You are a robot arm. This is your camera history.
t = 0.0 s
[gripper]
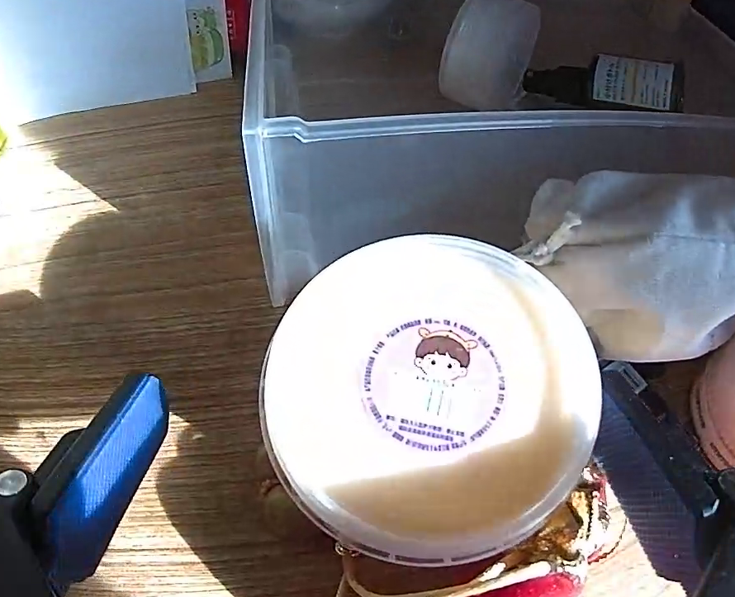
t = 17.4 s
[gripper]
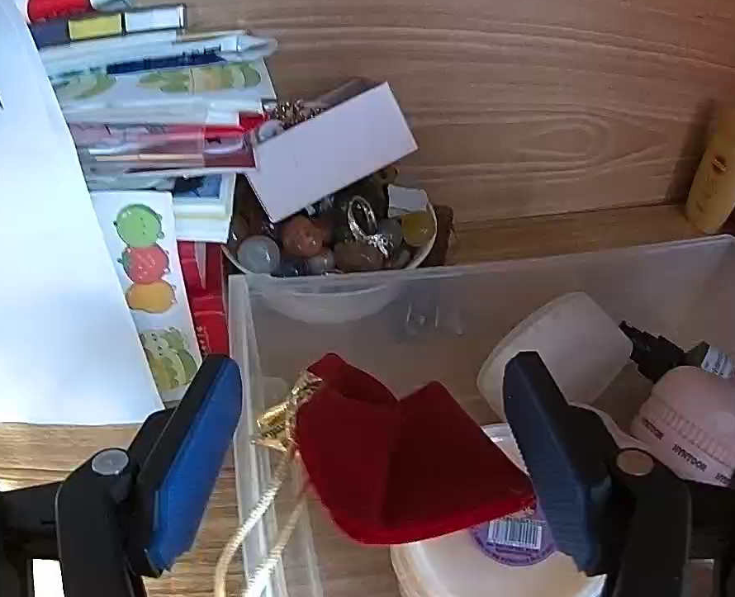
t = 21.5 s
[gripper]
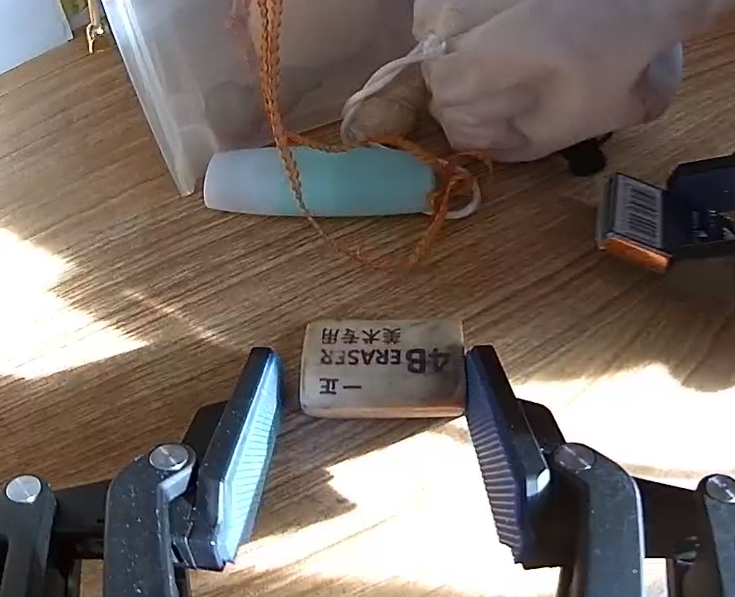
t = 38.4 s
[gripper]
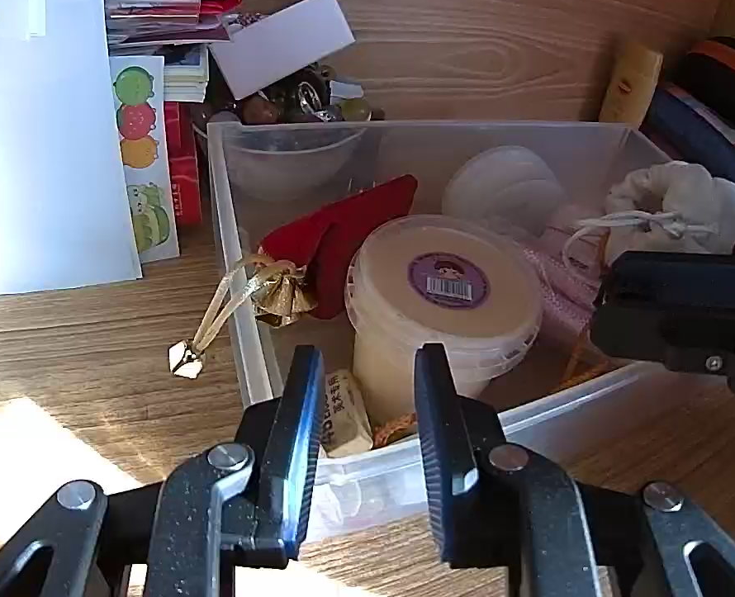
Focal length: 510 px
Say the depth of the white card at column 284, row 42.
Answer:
about 233mm
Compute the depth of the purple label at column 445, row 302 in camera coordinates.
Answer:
about 163mm
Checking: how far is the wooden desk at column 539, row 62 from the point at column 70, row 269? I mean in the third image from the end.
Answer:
about 265mm
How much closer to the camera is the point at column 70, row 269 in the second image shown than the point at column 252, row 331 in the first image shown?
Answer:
30mm
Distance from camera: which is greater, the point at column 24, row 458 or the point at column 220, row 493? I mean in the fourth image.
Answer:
the point at column 24, row 458
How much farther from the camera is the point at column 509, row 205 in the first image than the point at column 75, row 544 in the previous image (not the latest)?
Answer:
99mm
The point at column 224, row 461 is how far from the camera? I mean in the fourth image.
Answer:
about 80mm
